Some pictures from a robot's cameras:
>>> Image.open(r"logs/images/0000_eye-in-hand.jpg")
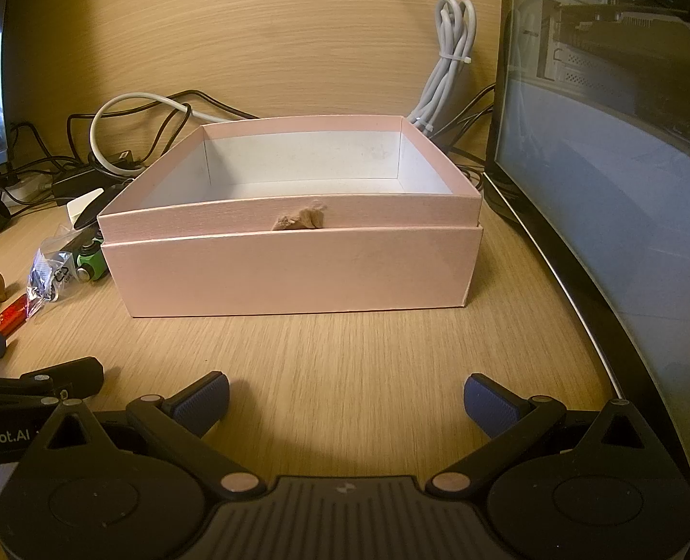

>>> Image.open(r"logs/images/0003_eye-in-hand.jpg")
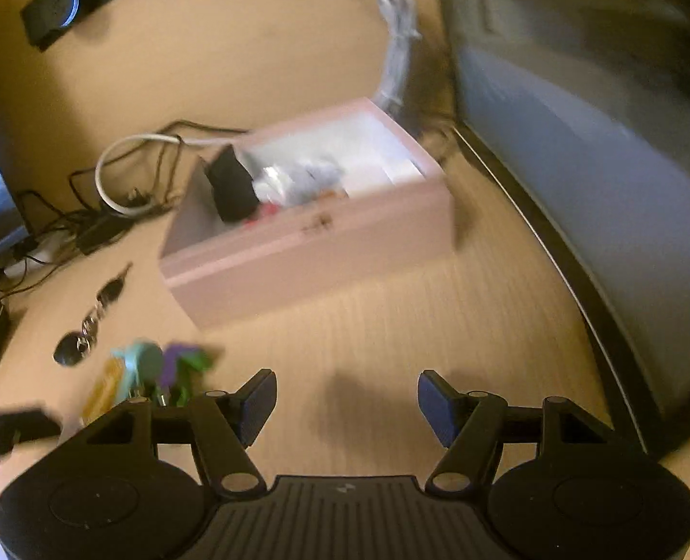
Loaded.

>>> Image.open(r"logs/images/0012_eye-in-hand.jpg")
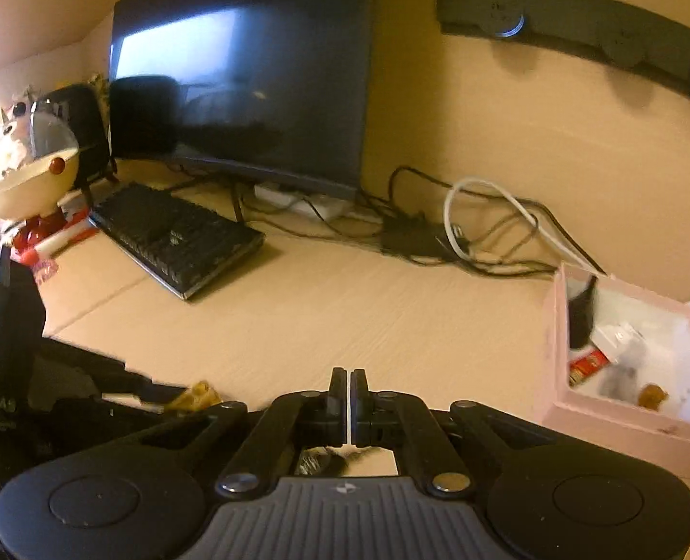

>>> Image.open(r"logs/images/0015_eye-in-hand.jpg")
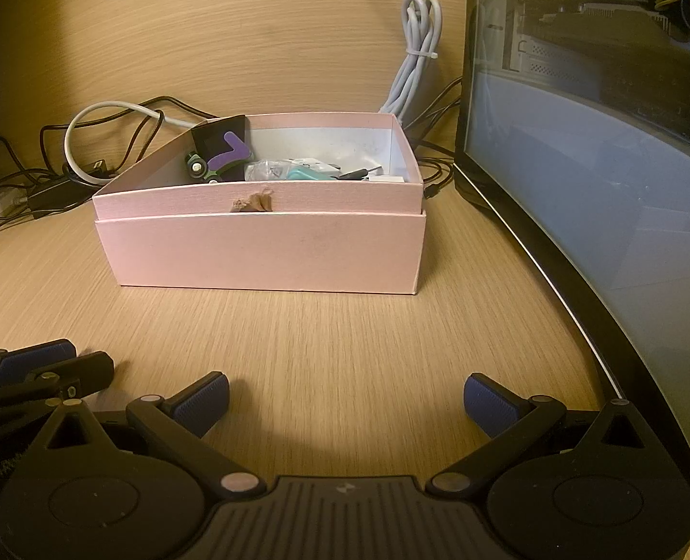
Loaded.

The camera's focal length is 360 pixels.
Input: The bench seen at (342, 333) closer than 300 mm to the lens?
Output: Yes.
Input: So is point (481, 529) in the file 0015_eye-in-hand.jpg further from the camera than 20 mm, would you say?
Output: Yes.
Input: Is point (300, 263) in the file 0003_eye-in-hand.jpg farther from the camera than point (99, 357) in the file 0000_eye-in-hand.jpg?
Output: Yes.
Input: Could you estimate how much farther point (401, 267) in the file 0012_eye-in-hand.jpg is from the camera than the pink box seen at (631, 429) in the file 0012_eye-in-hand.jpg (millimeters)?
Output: 274 mm.
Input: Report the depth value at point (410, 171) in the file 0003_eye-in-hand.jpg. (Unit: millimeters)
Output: 271 mm.
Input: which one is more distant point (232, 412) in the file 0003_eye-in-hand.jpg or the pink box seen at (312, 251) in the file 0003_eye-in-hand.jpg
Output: The pink box seen at (312, 251) in the file 0003_eye-in-hand.jpg.
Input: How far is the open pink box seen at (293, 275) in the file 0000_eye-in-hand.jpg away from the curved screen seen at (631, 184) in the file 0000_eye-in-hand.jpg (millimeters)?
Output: 175 mm.
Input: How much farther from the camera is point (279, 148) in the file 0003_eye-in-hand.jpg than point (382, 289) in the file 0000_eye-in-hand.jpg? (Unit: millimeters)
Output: 170 mm.
